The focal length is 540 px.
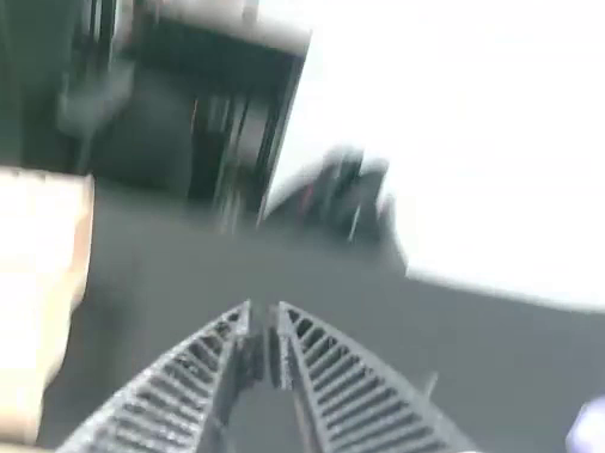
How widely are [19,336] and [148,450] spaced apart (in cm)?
26.6

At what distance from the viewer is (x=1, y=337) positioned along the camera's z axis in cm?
30.7

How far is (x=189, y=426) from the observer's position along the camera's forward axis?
0.298 ft

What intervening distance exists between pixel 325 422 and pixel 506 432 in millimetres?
364

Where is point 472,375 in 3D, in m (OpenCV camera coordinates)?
(0.138, 0.121, 0.443)

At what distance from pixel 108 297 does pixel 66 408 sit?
0.098 meters

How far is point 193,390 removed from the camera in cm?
9.8

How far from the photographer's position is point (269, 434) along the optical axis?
1.073ft

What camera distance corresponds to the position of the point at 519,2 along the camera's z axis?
102.5cm

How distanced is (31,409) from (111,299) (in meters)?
0.111

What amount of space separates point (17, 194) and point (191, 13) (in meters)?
1.069

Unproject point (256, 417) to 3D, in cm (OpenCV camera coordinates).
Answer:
(-2.8, 11.7, 33.3)

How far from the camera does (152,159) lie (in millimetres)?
1253

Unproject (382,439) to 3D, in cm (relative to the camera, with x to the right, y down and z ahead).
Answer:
(1.3, 3.4, 8.8)

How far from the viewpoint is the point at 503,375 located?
17.84 inches

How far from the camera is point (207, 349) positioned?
0.108 metres

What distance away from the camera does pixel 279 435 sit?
329mm

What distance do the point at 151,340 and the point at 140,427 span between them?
1.016 feet
